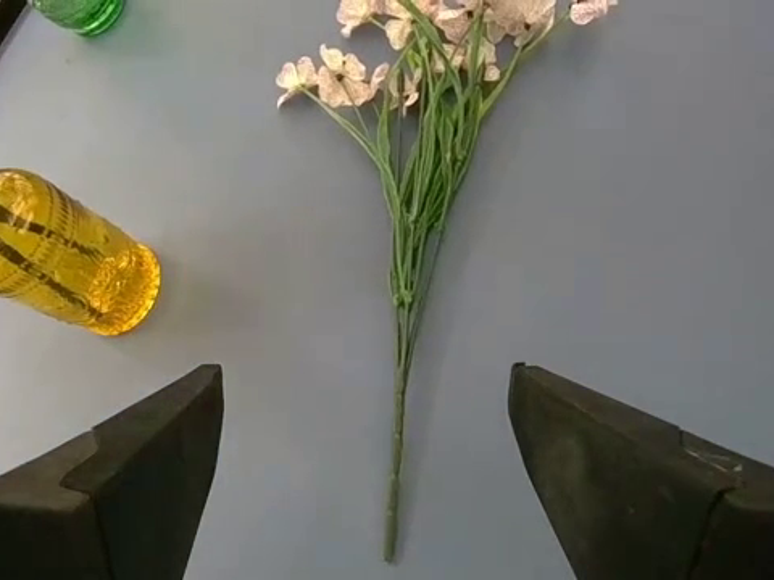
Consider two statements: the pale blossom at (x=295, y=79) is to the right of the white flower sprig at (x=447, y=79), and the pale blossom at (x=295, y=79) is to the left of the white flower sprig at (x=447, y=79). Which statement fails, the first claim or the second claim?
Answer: the first claim
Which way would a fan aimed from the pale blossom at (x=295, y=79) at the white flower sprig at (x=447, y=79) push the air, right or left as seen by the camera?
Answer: right
